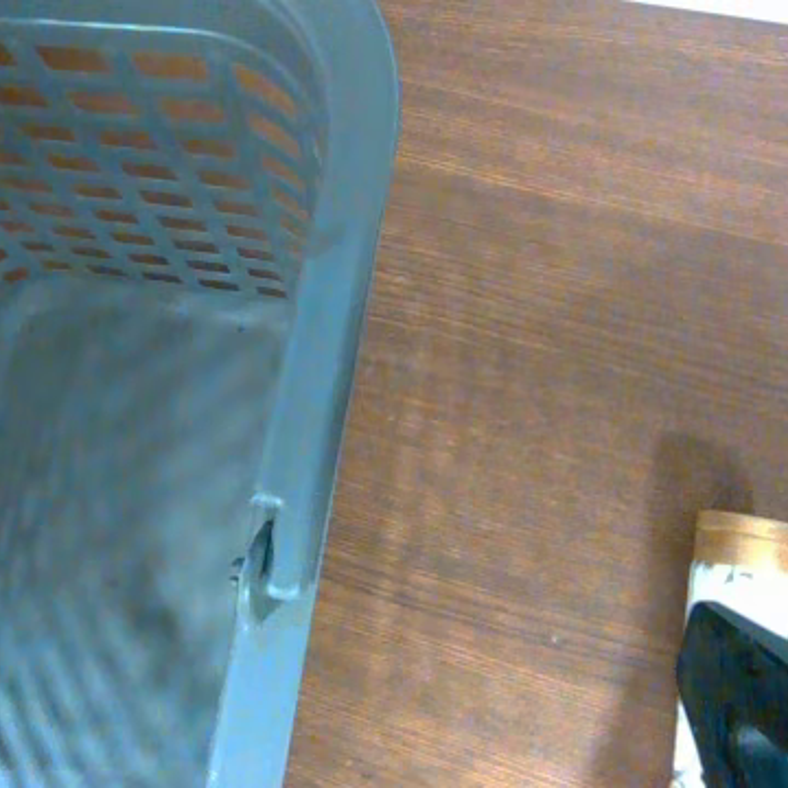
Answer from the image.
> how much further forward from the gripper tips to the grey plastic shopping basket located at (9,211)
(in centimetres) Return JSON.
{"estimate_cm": 29.3}
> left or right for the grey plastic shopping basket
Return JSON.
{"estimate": "left"}
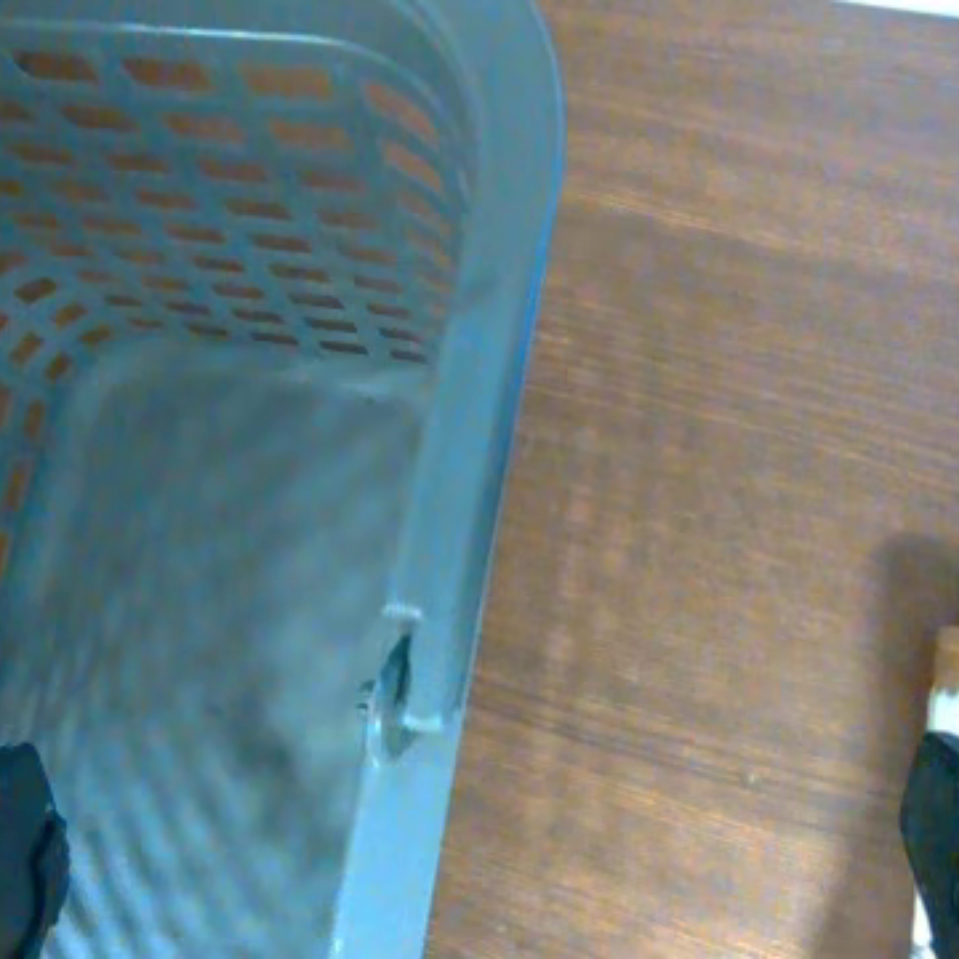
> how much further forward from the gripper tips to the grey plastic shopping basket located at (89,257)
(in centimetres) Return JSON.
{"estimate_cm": 29.1}
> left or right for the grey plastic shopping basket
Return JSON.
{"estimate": "left"}
